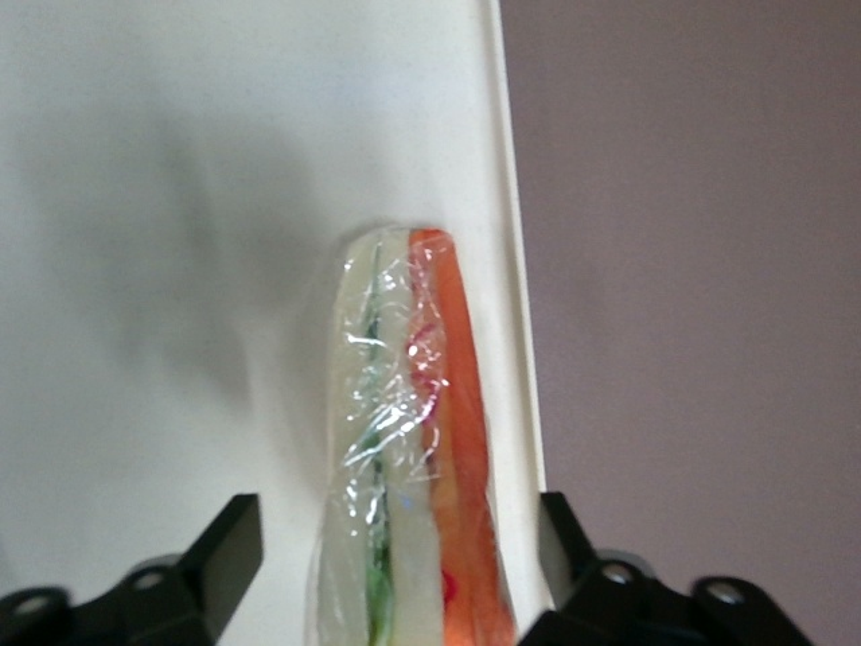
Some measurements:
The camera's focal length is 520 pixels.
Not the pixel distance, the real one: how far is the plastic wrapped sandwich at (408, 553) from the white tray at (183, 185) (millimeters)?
approximately 156 millimetres
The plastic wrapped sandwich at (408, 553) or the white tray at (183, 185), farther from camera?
the white tray
